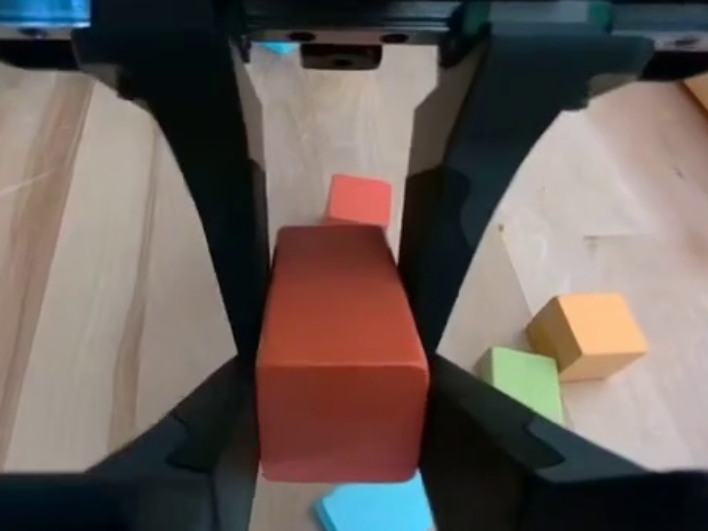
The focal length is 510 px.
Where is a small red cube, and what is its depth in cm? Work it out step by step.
Position in the image: (361, 199)
Opposite edges: (330, 196), (390, 207)
Size in pixels = √((390 - 330)² + (207 - 196)²) = 61 px
Real size ≈ 2.9 cm
Depth = focal length × real size / size in pixels = 510 × 2.9 / 61 = 24.2 cm
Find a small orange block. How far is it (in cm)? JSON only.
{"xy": [585, 335], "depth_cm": 21.1}
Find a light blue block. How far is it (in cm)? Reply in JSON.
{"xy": [378, 519], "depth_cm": 17.9}
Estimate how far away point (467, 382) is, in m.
0.087
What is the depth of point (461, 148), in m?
0.097
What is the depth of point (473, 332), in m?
0.242
